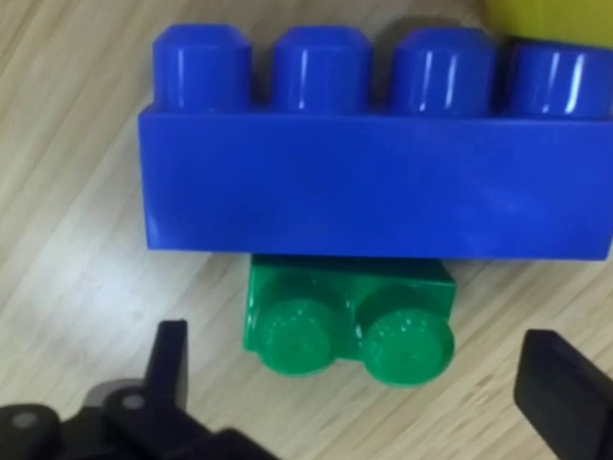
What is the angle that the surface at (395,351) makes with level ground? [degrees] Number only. 7
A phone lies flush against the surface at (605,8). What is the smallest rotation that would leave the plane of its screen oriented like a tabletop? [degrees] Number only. 88
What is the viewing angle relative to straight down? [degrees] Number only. 21
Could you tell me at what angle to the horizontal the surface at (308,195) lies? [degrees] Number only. 1
